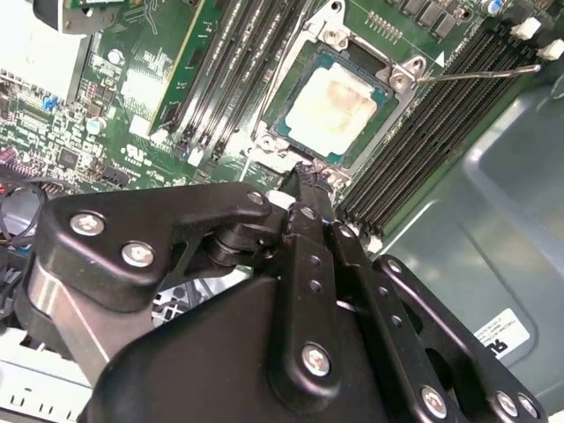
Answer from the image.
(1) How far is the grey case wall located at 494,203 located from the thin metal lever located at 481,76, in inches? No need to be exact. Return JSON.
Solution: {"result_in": 3}
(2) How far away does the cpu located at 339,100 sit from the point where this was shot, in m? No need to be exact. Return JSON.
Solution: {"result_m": 0.20}
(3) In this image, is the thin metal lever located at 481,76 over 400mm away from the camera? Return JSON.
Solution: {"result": false}
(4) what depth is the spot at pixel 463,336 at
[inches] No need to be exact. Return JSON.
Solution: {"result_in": 4}
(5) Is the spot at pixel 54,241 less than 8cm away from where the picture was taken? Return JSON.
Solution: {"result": true}
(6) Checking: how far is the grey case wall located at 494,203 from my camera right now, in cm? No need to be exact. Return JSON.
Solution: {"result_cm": 19}
